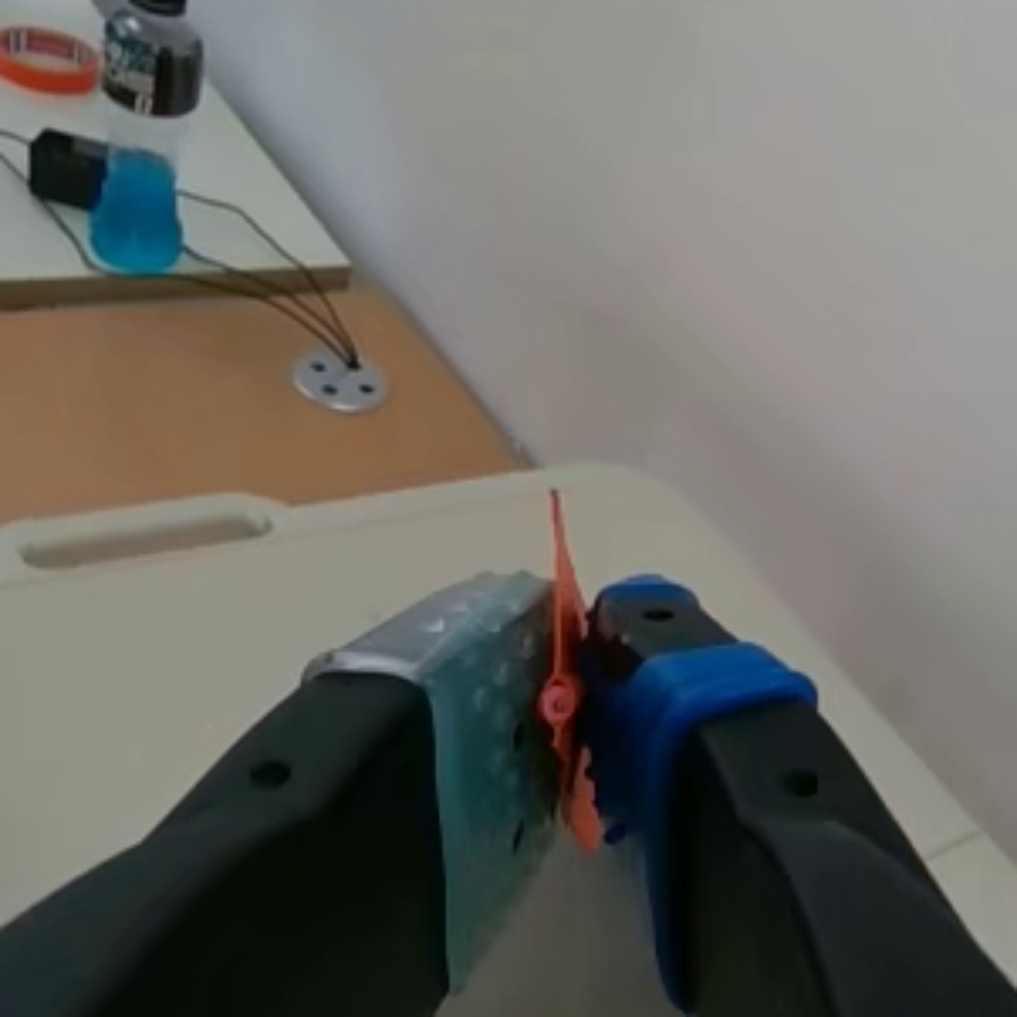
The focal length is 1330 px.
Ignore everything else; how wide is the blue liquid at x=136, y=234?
62 mm

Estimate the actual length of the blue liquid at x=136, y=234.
92 mm

